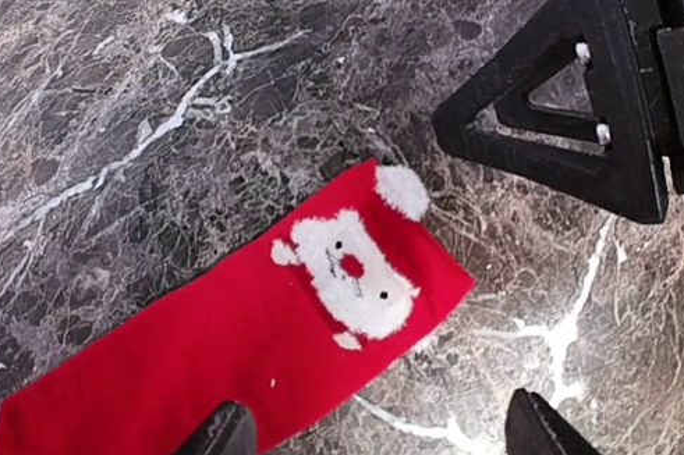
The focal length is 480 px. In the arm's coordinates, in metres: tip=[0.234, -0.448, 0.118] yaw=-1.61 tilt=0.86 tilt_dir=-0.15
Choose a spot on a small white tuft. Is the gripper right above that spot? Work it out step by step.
Small white tuft: pixel (399, 187)
Spot straight below the gripper: (348, 398)
Error right in the picture ≈ 0.022 m
Error up in the picture ≈ 0.089 m
Picture right, in the arm's axes = (cos(yaw), sin(yaw)) = (cos(-1.61), sin(-1.61)) = (-0.039, -0.999)
Picture up, in the arm's axes = (-sin(yaw), cos(yaw)) = (0.999, -0.039)
Move = error right × picture right + error up × picture up = 0.022 × (-0.039, -0.999) + 0.089 × (0.999, -0.039) = (0.088, -0.025) m
Goal = tip + move = (0.234, -0.448) + (0.088, -0.025) = (0.322, -0.473) m
Length of the move = √(0.088² + (-0.025)²) = 0.091 m
Lined up (within 0.02 m)? 0.091 ≥ 0.02, so no
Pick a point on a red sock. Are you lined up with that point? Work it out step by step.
Red sock: pixel (308, 312)
Spot straight below the gripper: (348, 398)
Error right in the picture ≈ -0.016 m
Error up in the picture ≈ 0.036 m
Picture right, in the arm's axes = (cos(yaw), sin(yaw)) = (cos(-1.61), sin(-1.61)) = (-0.039, -0.999)
Picture up, in the arm's axes = (-sin(yaw), cos(yaw)) = (0.999, -0.039)
Move = error right × picture right + error up × picture up = -0.016 × (-0.039, -0.999) + 0.036 × (0.999, -0.039) = (0.037, 0.015) m
Goal = tip + move = (0.234, -0.448) + (0.037, 0.015) = (0.271, -0.433) m
Length of the move = √(0.037² + 0.015²) = 0.040 m
Lined up (within 0.02 m)? 0.040 ≥ 0.02, so no
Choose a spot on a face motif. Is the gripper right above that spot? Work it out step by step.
Face motif: pixel (358, 285)
Spot straight below the gripper: (348, 398)
Error right in the picture ≈ 0.004 m
Error up in the picture ≈ 0.047 m
Picture right, in the arm's axes = (cos(yaw), sin(yaw)) = (cos(-1.61), sin(-1.61)) = (-0.039, -0.999)
Picture up, in the arm's axes = (-sin(yaw), cos(yaw)) = (0.999, -0.039)
Move = error right × picture right + error up × picture up = 0.004 × (-0.039, -0.999) + 0.047 × (0.999, -0.039) = (0.047, -0.006) m
Goal = tip + move = (0.234, -0.448) + (0.047, -0.006) = (0.281, -0.454) m
Length of the move = √(0.047² + (-0.006)²) = 0.047 m
Lined up (within 0.02 m)? 0.047 ≥ 0.02, so no
